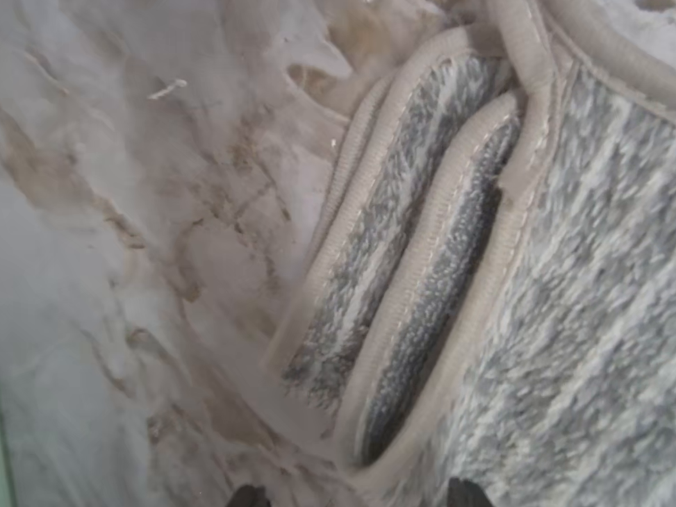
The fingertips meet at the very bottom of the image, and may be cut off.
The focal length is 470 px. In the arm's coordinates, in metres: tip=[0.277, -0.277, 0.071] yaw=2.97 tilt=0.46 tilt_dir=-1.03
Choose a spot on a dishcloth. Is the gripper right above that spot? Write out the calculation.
Dishcloth: at (640, 279)
Going straight down, the gripper lands at: (406, 409)
Offset right in the picture: about 0.058 m
Offset up in the picture: about 0.038 m
Picture right, in the arm's axes = (cos(yaw), sin(yaw)) = (cos(2.97), sin(2.97)) = (-0.985, 0.171)
Picture up, in the arm's axes = (-sin(yaw), cos(yaw)) = (-0.171, -0.985)
Move = offset right * picture right + offset up * picture up = 0.058 * (-0.985, 0.171) + 0.038 * (-0.171, -0.985) = (-0.064, -0.028) m
Target = tip + move = (0.277, -0.277) + (-0.064, -0.028) = (0.213, -0.305) m
Distance to move = sqrt((-0.064)^2 + (-0.028)^2) = 0.070 m
Lined up (within 0.02 m)? 0.070 >= 0.02, so no
